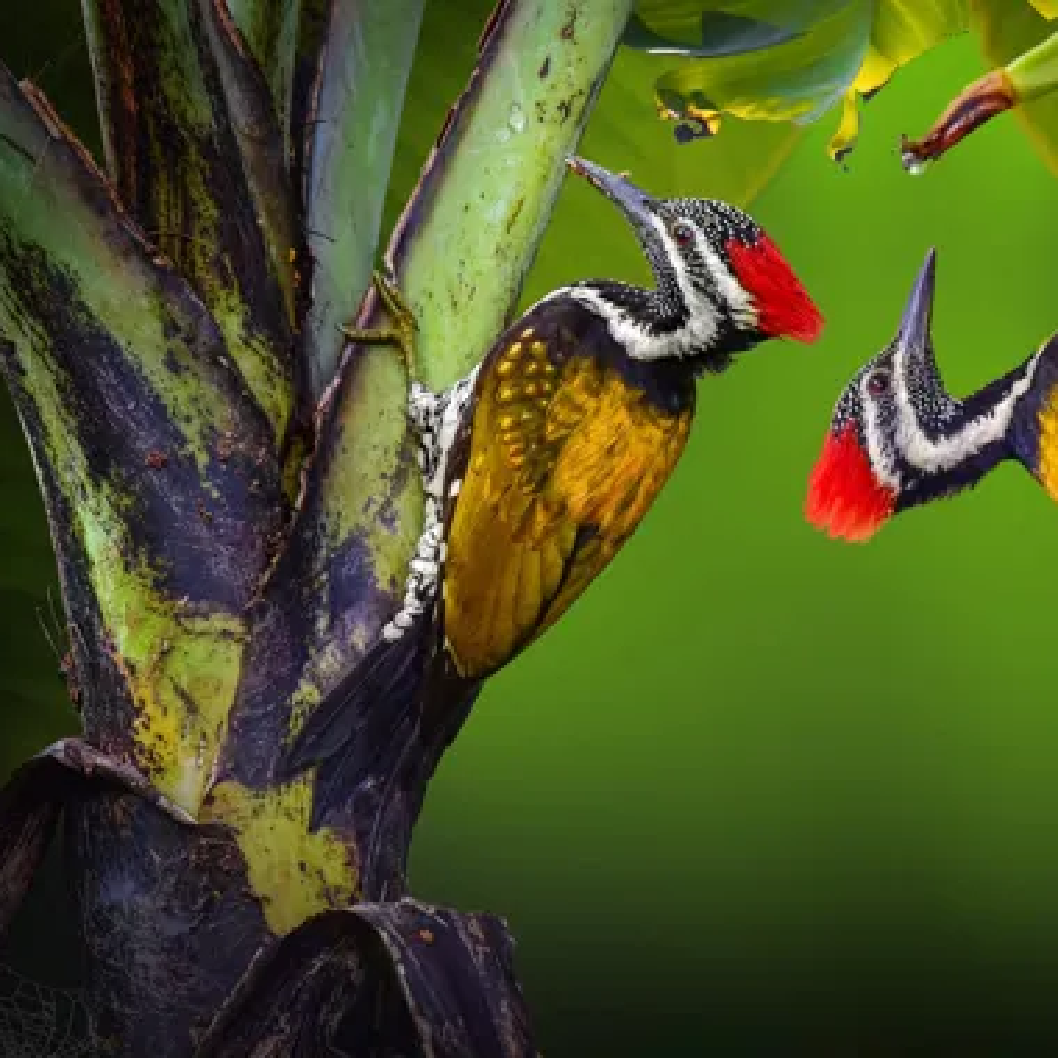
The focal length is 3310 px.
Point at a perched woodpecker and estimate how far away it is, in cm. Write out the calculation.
Position in the image: (552, 460)
Edges: (318, 817), (736, 210)
Span in the image = √((736 − 318)² + (817 − 210)²) = 737 px
Physical span ≈ 27.0 cm
Depth = focal length × physical span / span in the image = 3310 × 27.0 / 737 = 121.3 cm
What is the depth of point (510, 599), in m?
1.22
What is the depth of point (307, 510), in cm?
119.2
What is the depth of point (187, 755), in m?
1.17
